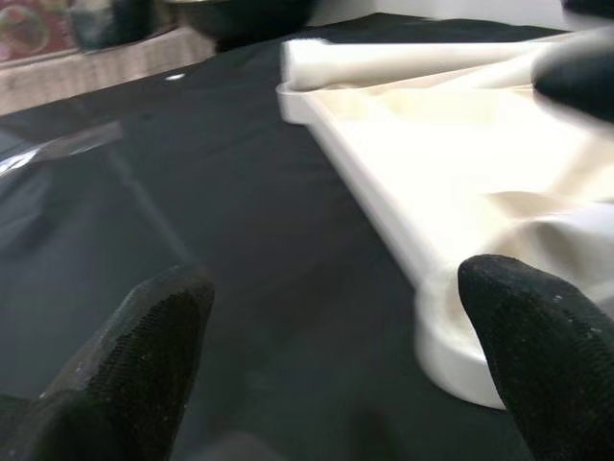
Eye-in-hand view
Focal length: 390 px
In terms of distance from the camera, by what margin does the spot at pixel (442, 111) exceed the spot at pixel (333, 201)? Give it in cm. Digits only.
7.2
distance camera the spot at pixel (163, 135)
Give it in cm. Digits only.
43.3
For my depth test, please say which of the spot at pixel (179, 185) and the spot at pixel (570, 356) is the farther object.
spot at pixel (179, 185)
What is the direct line distance between the spot at pixel (179, 185) and the spot at pixel (153, 398)? Give it in cm. Digits only.
29.5
Tell me the distance from the viewpoint to the spot at pixel (153, 398). Give it in cm. Digits only.
6.8
Estimate how far from the lens the spot at pixel (155, 159) is. Give it in cm. Digits only.
38.9
